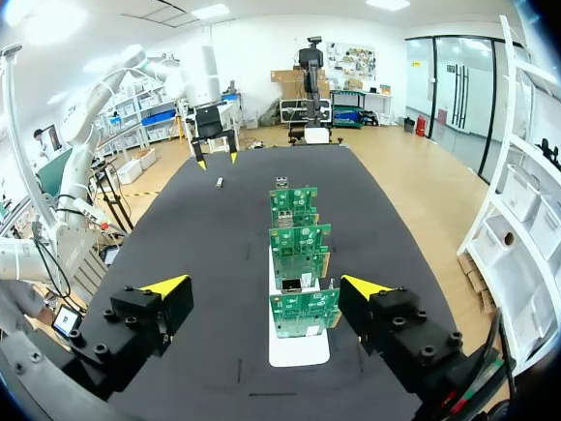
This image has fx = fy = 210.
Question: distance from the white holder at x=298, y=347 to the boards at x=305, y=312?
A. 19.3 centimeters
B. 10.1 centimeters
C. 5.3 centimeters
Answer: B.

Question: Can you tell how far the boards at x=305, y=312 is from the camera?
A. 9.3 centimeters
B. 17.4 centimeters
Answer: B.

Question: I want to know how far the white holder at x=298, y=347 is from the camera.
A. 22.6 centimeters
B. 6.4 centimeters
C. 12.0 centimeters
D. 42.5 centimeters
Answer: A.

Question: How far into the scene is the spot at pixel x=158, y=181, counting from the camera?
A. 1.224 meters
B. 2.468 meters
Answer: B.

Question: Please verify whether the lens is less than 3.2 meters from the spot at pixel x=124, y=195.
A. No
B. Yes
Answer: B.

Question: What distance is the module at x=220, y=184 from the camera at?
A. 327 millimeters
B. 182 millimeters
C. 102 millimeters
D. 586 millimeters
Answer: D.

